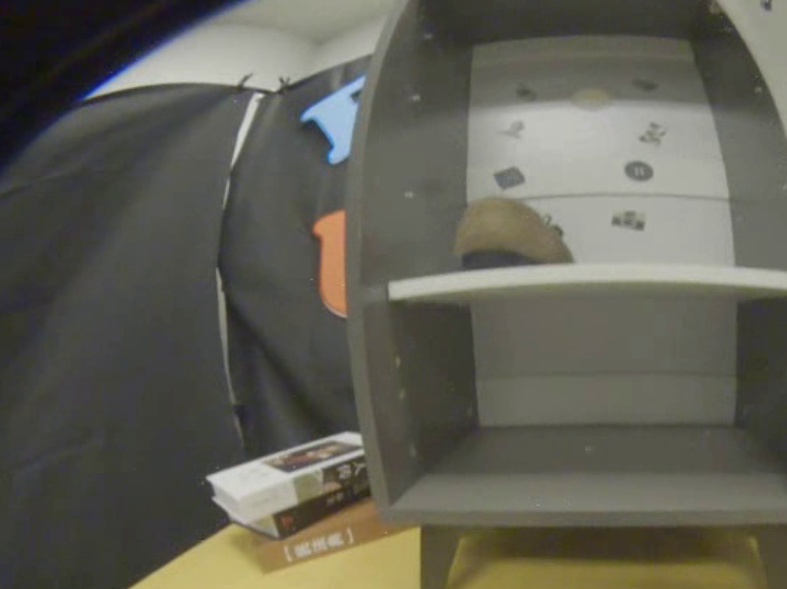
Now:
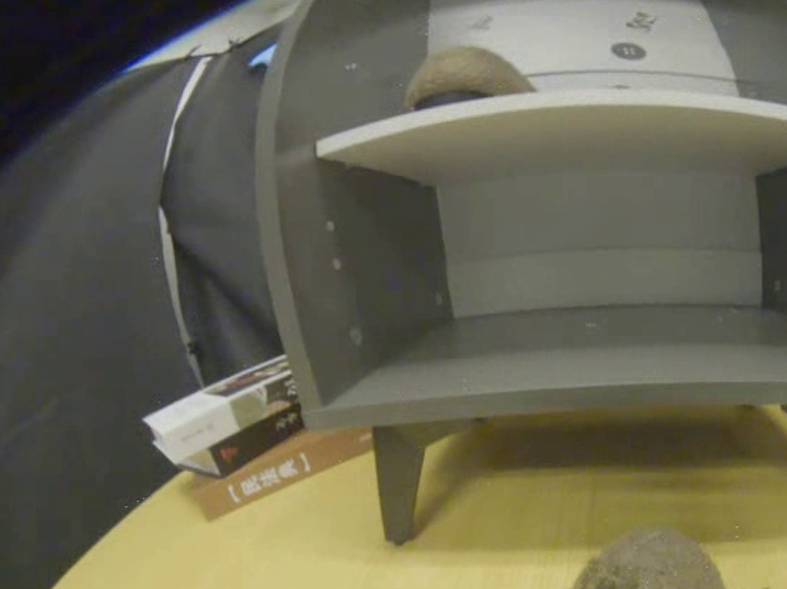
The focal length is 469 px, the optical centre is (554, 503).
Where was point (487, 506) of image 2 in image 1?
[501, 584]
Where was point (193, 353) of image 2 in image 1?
[238, 414]
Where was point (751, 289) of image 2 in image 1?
[726, 410]
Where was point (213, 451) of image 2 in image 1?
[275, 517]
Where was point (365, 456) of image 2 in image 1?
[401, 536]
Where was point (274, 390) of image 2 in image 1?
[328, 474]
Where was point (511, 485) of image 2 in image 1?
[518, 569]
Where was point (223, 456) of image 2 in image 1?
[283, 523]
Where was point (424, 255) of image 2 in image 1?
[461, 375]
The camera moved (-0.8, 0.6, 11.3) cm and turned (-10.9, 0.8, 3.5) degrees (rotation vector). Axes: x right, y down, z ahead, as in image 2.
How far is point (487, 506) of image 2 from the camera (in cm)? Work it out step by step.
Match in image 1: (501, 584)
Lens distortion: too large to triangulate
Depth by eye ≈ 37.6 cm
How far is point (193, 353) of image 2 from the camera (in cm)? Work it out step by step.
Match in image 1: (238, 414)
Lens distortion: too large to triangulate
Depth by eye ≈ 73.2 cm
